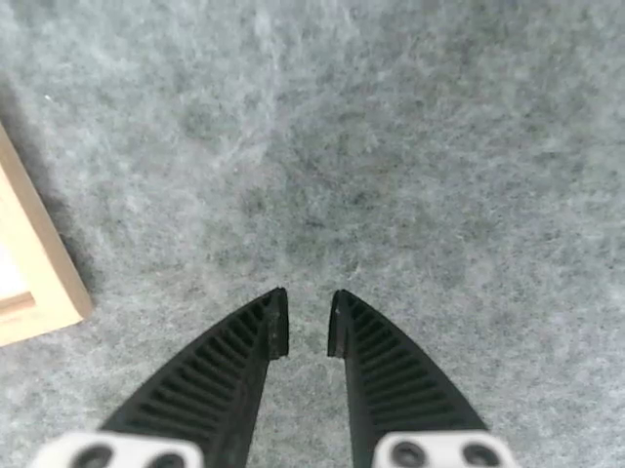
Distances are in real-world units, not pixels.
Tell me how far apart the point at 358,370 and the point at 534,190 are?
0.076 m

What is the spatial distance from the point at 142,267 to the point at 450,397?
9.6 cm

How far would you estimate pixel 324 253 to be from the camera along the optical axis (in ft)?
0.443

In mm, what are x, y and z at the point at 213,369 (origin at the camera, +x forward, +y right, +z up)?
(95, -23, -29)

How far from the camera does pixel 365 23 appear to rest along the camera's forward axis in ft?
0.382

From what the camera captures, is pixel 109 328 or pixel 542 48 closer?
pixel 542 48

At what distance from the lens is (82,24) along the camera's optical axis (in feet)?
0.381

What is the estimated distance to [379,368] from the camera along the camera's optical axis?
0.099 m

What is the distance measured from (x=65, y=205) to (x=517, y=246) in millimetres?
136

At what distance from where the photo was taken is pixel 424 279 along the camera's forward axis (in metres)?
0.138

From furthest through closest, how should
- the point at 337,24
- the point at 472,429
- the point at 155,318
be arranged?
the point at 155,318 → the point at 337,24 → the point at 472,429

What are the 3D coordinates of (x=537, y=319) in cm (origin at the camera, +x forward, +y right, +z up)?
(14.2, 6.9, -2.7)

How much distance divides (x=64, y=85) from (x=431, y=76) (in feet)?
0.329

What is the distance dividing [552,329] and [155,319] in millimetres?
127

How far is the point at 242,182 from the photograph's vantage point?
129 mm

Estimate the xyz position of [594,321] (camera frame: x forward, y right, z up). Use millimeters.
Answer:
(143, 88, -28)

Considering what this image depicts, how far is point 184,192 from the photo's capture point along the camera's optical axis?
0.129 metres

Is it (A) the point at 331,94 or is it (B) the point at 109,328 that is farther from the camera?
(B) the point at 109,328

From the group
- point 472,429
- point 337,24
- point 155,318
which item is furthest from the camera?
point 155,318

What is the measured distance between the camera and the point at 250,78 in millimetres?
120

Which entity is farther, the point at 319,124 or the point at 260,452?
the point at 260,452

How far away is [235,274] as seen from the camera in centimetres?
13.7
